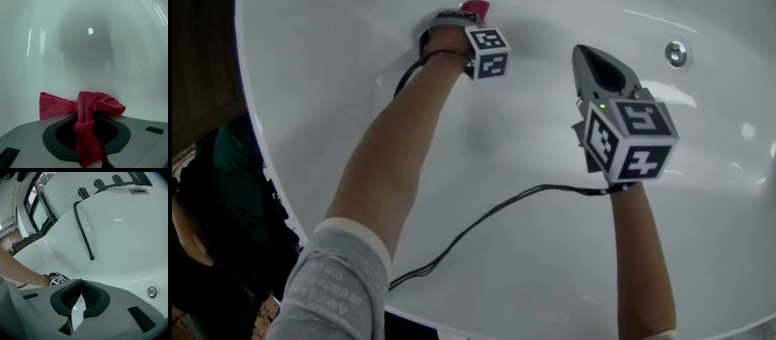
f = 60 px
**Depth reading at the spot at (71, 80)? Roughly is fine.**
Somewhere near 116 mm.

**Check: the spot at (129, 68) nearer than 200 mm to camera? (Y/N)**
Y

**How much distance separates the camera from the red cloth @ (87, 112)? Roughly is fine.**
Roughly 92 mm from the viewpoint.

